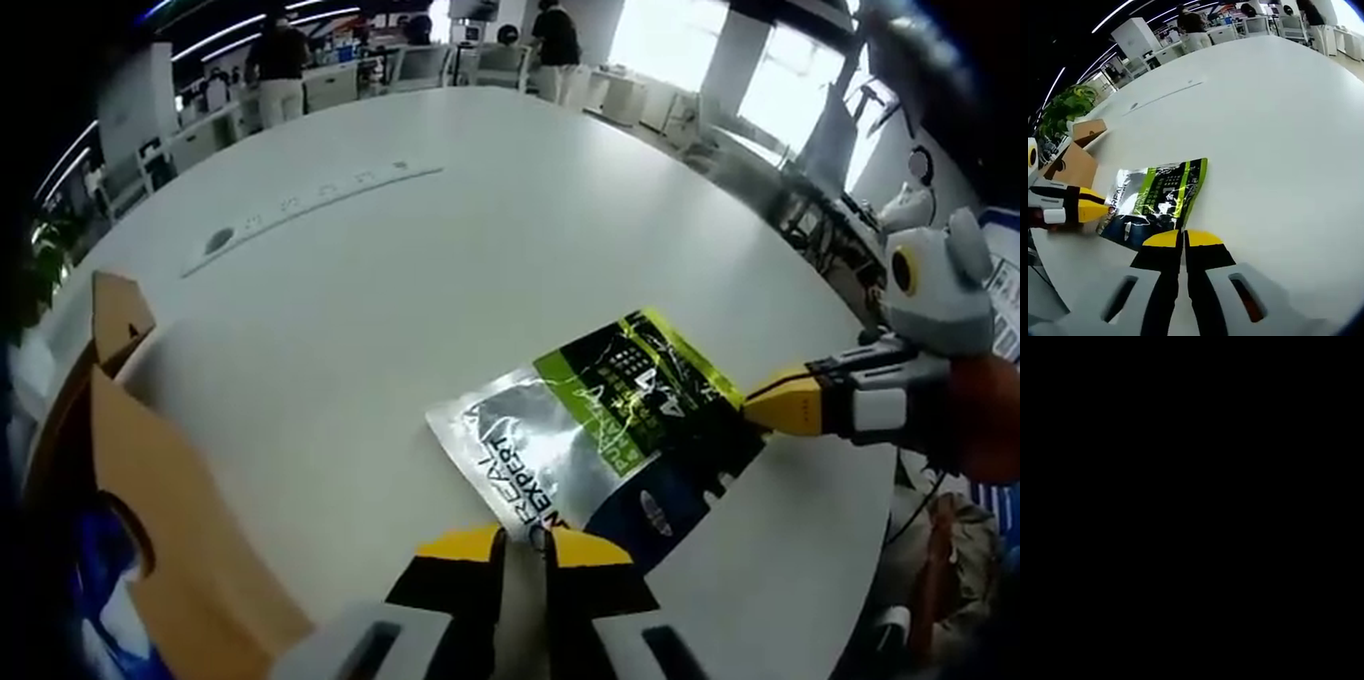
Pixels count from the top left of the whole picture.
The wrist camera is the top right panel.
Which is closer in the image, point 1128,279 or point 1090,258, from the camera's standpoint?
point 1128,279

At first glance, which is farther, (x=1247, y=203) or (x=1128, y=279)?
(x=1247, y=203)

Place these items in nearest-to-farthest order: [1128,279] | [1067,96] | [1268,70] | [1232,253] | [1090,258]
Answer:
[1128,279], [1232,253], [1090,258], [1268,70], [1067,96]

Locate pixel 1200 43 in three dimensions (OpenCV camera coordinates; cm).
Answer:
(13.7, -205.8, 181.1)

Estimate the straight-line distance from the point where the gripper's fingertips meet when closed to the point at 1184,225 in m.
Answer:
0.020

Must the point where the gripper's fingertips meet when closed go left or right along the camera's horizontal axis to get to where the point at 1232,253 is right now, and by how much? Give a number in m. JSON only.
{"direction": "right", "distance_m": 0.035}

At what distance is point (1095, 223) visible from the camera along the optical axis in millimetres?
197

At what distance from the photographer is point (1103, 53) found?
3.568m

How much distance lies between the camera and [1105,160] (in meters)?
0.300

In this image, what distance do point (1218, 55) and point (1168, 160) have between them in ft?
1.738

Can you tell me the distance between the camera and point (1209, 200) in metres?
0.152

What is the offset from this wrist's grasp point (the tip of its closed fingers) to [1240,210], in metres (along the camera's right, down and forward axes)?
(0.044, -0.012, 0.003)

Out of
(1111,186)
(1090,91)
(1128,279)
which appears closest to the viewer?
(1128,279)

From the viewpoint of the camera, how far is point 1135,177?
20.8cm

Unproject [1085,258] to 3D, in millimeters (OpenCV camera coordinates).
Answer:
(-177, 154, 158)

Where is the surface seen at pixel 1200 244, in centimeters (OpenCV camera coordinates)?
(0.4, 4.8, 8.4)

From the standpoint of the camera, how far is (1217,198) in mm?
149

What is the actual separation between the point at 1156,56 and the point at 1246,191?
3259 millimetres

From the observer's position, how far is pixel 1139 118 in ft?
1.161

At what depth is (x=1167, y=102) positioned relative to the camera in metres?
0.336

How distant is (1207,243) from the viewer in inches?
3.35

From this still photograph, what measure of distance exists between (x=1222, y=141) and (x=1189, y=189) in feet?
0.255

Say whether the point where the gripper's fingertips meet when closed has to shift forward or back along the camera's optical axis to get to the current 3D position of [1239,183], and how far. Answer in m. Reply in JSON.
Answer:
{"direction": "forward", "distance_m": 0.020}

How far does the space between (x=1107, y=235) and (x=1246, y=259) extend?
0.588 feet

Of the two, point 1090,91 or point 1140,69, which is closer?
point 1090,91

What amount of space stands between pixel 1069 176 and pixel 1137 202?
17.5 cm

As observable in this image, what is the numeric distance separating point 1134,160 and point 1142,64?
323.7cm
